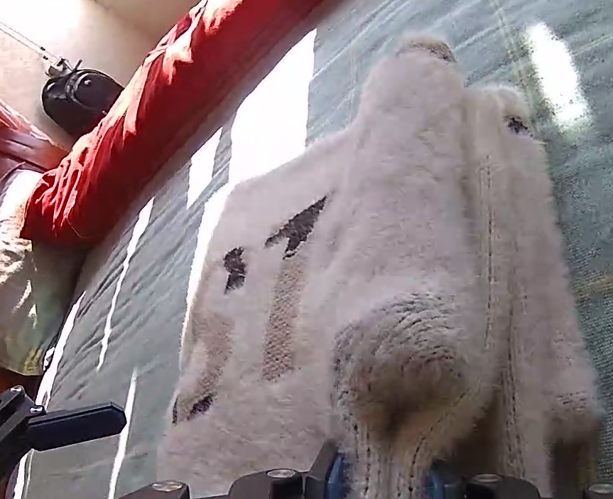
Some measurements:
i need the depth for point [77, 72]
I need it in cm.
203.8cm

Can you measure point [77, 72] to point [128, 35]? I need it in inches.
26.2in

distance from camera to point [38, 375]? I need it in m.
1.277m

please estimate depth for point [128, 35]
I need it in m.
2.584m

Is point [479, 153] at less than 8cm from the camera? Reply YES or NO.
NO

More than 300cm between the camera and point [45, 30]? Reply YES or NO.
NO

